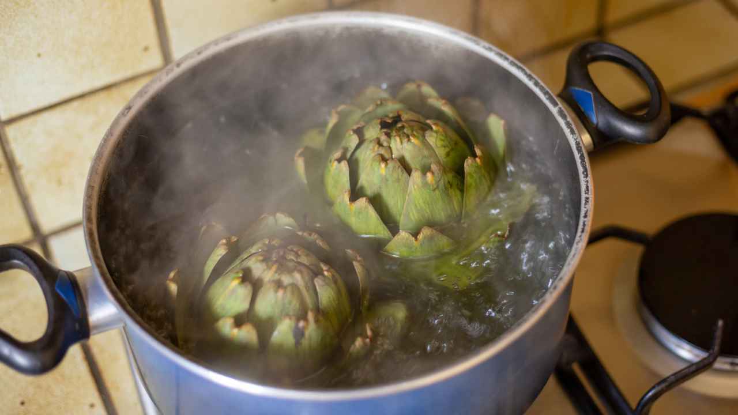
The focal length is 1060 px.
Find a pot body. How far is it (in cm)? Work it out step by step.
Pixel: (435, 397)
Endpoints: (147, 390), (553, 368)
Apparent size = sqrt((553 - 147)^2 + (390 - 368)^2) = 407 px
Actual size: about 18.5 cm
Depth = focal length * actual size / apparent size = 1060 * 18.5 / 407 = 48.2 cm
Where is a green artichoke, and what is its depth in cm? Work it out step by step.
Pixel: (272, 297)
Endpoints: (166, 291), (403, 306)
Apparent size = sqrt((403 - 166)^2 + (306 - 291)^2) = 237 px
Actual size: about 11.9 cm
Depth = focal length * actual size / apparent size = 1060 * 11.9 / 237 = 53.2 cm
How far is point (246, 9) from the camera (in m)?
0.639
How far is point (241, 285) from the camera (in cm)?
52.8
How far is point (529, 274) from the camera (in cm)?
58.9
